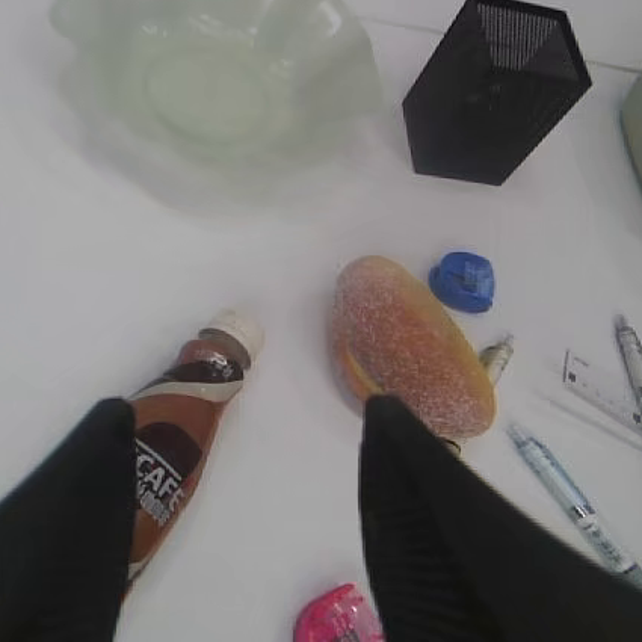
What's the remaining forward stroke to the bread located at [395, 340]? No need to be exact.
25 centimetres
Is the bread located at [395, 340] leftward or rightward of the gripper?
Right
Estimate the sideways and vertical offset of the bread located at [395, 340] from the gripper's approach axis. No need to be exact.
8 centimetres to the right, 11 centimetres down
